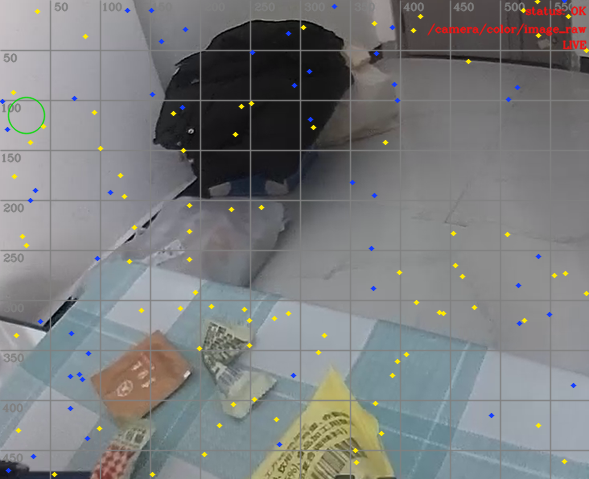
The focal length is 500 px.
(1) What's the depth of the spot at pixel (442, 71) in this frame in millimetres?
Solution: Maybe 2103 mm.
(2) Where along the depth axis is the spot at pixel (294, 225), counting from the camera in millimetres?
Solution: I'd estimate 1255 mm.
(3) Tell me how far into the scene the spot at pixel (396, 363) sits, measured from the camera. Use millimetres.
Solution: It's 275 mm away.
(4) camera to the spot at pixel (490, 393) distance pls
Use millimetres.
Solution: Somewhere near 241 mm.
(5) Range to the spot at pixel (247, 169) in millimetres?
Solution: Approximately 1160 mm.
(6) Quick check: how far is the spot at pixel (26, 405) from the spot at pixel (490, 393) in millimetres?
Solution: I'd say 338 mm.
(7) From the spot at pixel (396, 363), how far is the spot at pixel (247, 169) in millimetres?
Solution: I get 932 mm.
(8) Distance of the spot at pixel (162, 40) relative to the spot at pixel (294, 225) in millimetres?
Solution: Around 663 mm, point to point.
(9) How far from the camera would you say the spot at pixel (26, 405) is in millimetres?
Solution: Depth: 337 mm.
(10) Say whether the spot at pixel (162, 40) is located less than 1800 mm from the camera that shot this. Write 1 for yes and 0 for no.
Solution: 1
